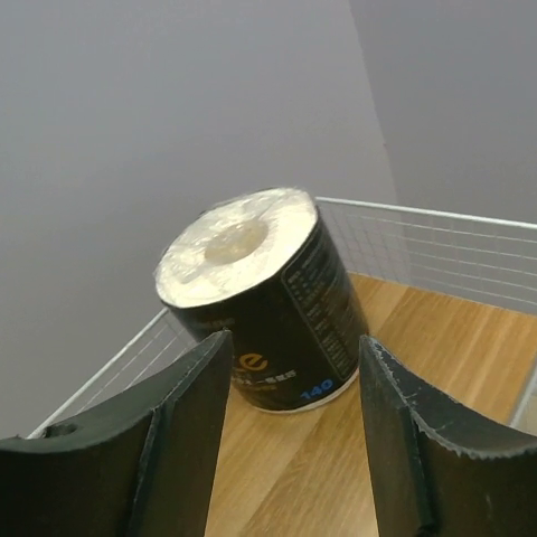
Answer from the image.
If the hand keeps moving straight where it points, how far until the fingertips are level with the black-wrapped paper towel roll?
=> 0.050 m.
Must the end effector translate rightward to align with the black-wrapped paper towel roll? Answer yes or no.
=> No.
